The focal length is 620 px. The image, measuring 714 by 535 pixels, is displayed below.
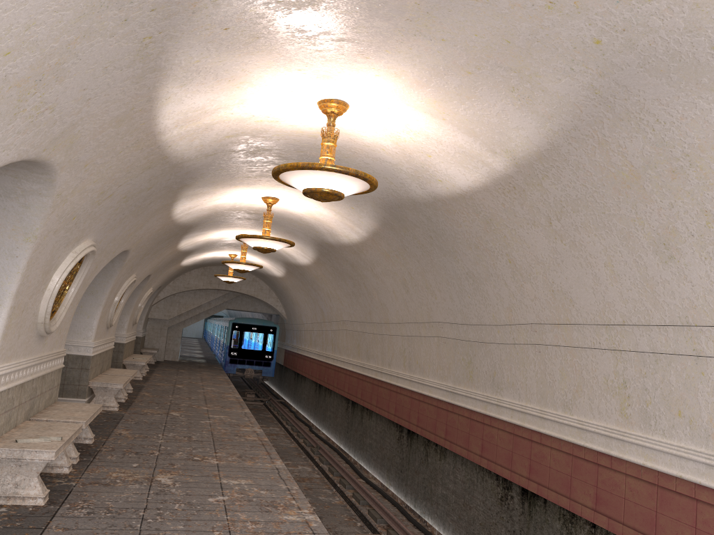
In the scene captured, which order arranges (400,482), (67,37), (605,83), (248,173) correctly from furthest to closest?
(400,482)
(248,173)
(605,83)
(67,37)

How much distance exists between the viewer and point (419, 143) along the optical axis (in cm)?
636

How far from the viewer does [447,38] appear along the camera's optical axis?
4384 mm

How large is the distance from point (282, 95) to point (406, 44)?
1523 millimetres

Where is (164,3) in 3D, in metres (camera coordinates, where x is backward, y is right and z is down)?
(-3.48, -1.08, -1.49)

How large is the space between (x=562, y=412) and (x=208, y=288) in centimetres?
1936

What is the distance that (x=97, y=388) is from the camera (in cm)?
1142

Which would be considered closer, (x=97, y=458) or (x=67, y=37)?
(x=67, y=37)

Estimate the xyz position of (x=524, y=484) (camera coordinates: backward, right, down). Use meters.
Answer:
(-7.11, 1.93, 2.50)

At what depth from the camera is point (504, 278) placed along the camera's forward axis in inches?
288

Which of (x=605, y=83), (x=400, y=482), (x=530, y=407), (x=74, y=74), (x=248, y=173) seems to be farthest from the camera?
(x=400, y=482)

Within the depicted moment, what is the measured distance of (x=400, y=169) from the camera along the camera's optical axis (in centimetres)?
726

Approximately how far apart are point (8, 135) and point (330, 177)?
102 inches

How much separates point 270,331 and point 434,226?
63.4ft

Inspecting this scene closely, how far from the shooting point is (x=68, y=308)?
8.31m

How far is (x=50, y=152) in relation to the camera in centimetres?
436

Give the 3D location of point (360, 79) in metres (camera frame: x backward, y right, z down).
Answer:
(-5.30, 0.03, -1.61)

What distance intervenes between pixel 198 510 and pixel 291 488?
1.42m

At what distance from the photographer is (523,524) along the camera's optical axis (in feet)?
23.6

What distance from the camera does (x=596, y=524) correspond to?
5849mm

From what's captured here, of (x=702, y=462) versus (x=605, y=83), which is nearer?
(x=605, y=83)

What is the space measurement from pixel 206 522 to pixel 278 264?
43.7 ft

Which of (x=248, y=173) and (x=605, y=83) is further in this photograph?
(x=248, y=173)
